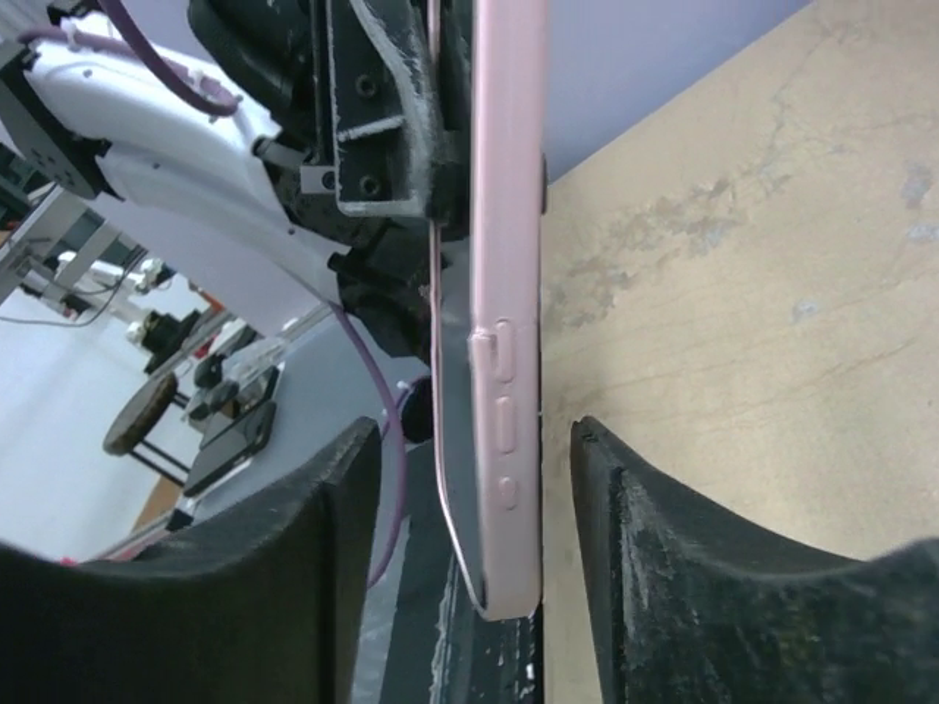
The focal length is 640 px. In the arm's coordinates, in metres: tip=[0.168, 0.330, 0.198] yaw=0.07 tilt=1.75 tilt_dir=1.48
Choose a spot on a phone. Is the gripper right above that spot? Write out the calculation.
Phone: at (495, 380)
Going straight down, the gripper lands at: (801, 702)
Offset right in the picture ≈ 0.022 m (measured parallel to the ground, though from here the point appears left of the landing spot)
Offset up in the picture ≈ -0.018 m (measured parallel to the ground, though from here the point appears above the landing spot)
Picture right, in the arm's axes = (cos(yaw), sin(yaw)) = (cos(0.07), sin(0.07)) = (0.998, 0.070)
Picture up, in the arm's axes = (-sin(yaw), cos(yaw)) = (-0.070, 0.998)
Move = offset right × picture right + offset up × picture up = 0.022 × (0.998, 0.070) + (-0.018) × (-0.070, 0.998) = (0.023, -0.016) m
Target = tip + move = (0.168, 0.330) + (0.023, -0.016) = (0.191, 0.314) m
Length of the move = √(0.023² + (-0.016)²) = 0.028 m
Lined up (within 0.02 m)? 0.028 ≥ 0.02, so no
